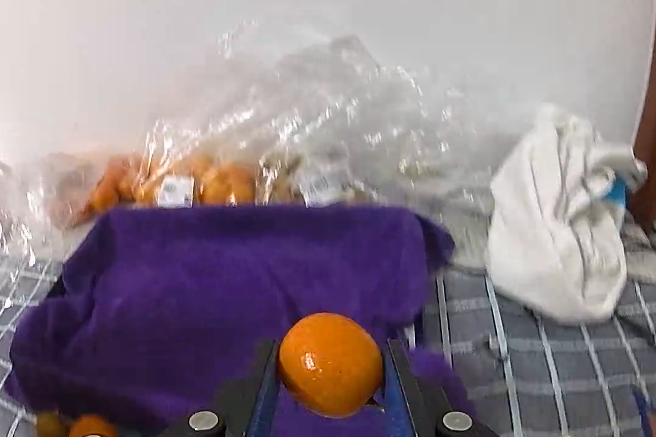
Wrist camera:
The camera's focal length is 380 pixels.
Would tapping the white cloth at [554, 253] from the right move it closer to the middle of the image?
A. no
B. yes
B
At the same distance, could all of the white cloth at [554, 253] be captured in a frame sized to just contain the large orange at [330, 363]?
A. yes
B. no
B
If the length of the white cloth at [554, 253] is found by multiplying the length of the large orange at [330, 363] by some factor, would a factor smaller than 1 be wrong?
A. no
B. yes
B
